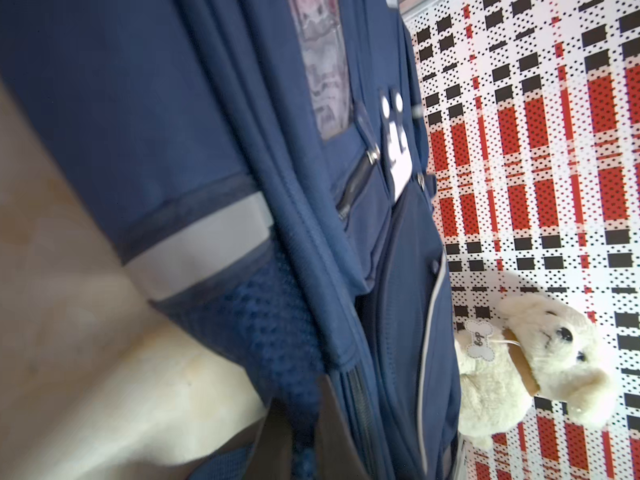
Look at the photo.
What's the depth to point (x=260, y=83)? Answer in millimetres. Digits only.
62
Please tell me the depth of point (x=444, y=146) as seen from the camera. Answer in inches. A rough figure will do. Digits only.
20
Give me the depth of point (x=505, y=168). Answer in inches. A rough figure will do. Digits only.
18
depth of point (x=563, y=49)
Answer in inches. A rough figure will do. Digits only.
16
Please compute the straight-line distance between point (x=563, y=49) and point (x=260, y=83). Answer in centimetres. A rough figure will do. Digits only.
54
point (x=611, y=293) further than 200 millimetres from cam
yep
